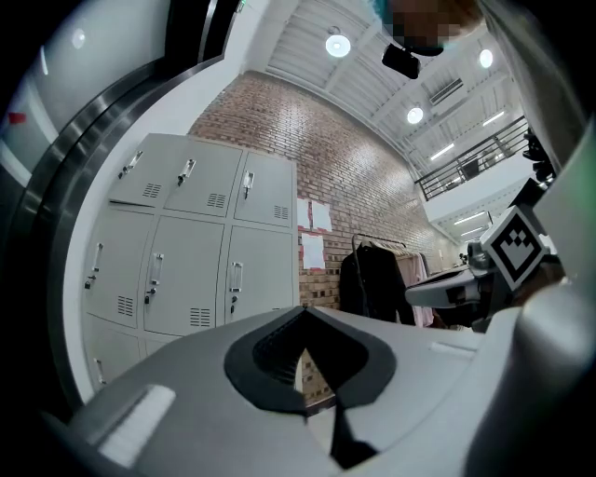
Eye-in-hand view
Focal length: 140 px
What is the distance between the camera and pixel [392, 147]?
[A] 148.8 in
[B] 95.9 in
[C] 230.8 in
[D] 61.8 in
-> A
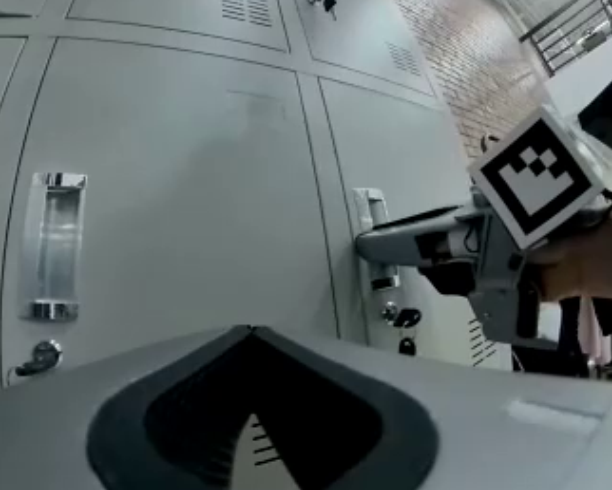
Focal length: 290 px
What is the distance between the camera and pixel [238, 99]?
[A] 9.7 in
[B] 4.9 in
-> A
